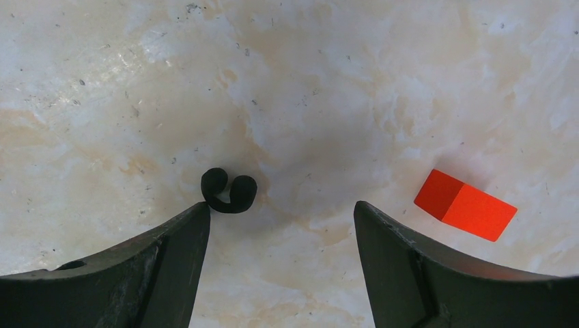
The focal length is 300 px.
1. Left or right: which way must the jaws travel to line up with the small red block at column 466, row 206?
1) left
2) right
2
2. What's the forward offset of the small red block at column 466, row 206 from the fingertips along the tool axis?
0.008 m
